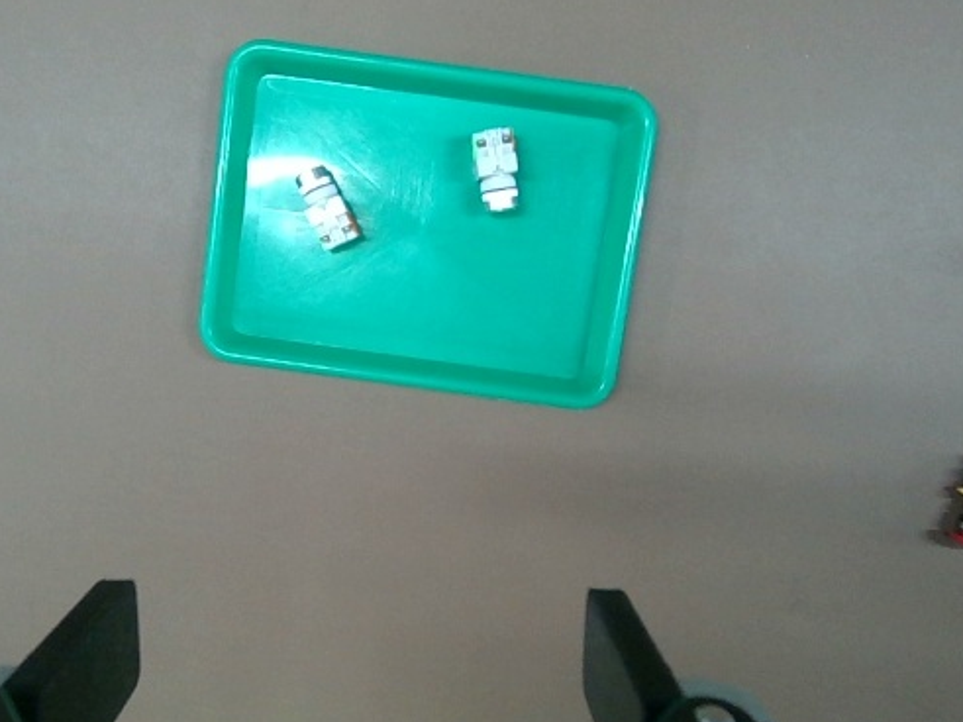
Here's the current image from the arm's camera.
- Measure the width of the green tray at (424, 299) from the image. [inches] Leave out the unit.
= 13.2
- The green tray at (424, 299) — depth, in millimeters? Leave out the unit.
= 630
